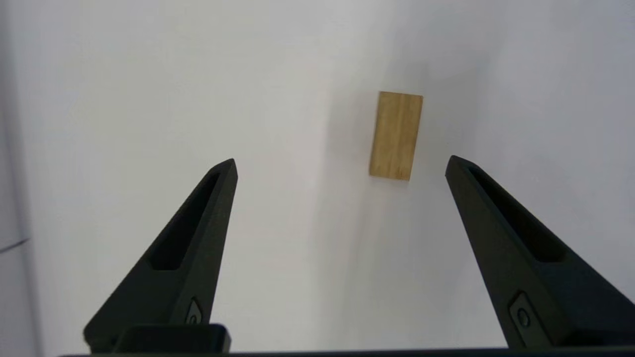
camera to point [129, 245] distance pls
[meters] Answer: About 0.315 meters
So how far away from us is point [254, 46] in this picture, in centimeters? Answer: About 24.9 centimeters
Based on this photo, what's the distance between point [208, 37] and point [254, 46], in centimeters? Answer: About 3.8 centimeters
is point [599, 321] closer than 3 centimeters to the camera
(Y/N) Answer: N
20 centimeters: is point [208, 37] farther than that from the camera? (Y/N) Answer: Y
